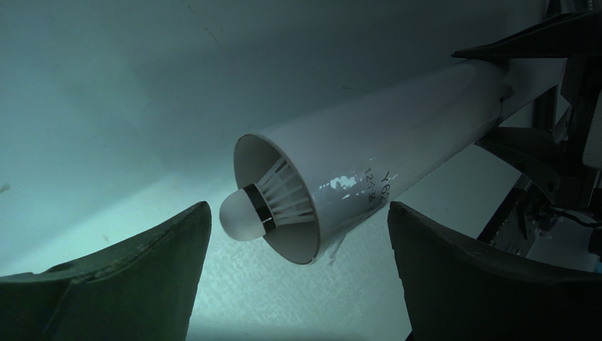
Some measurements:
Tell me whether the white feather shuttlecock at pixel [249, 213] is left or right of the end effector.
Left.
